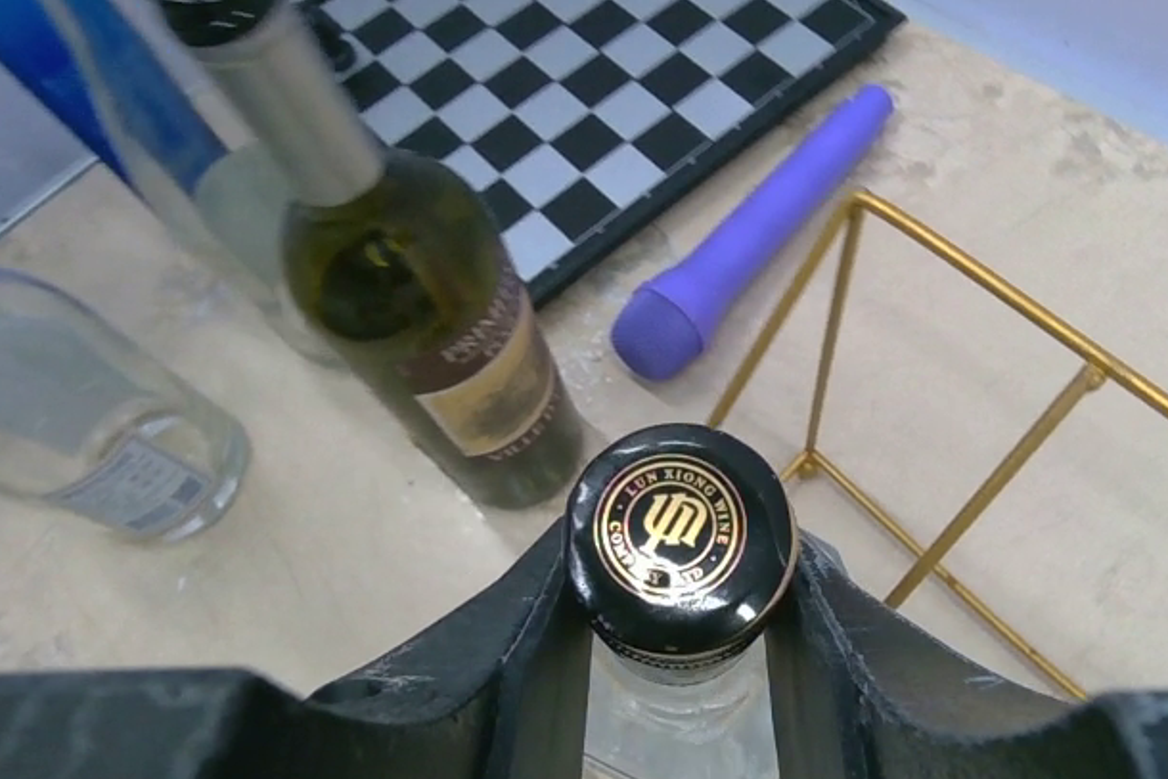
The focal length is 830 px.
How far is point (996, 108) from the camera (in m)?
0.520
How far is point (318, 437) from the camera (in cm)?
46.1
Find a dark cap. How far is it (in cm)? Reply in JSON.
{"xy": [680, 521], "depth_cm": 10.8}
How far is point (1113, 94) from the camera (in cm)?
51.8
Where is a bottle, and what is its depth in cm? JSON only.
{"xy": [410, 295], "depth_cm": 26.3}
